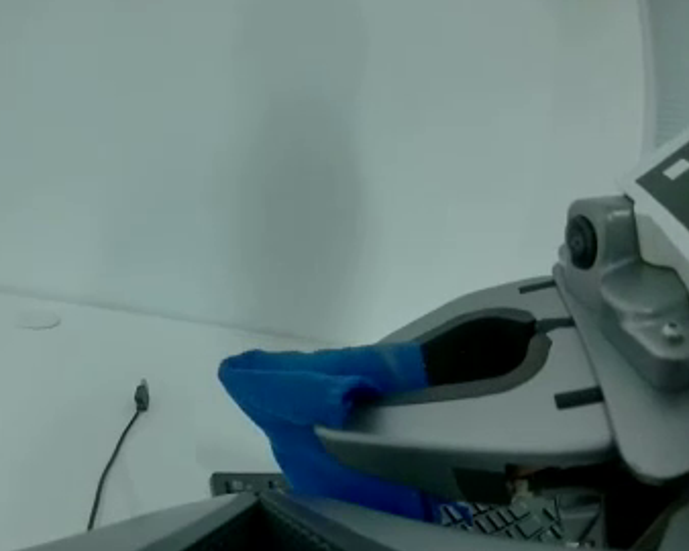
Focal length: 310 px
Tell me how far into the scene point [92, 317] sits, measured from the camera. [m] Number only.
0.310

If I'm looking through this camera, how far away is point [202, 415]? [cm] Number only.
22.3

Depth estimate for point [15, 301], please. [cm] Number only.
25.9

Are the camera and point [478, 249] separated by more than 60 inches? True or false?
false

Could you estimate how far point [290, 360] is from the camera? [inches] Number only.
4.6

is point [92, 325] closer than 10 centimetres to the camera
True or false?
false

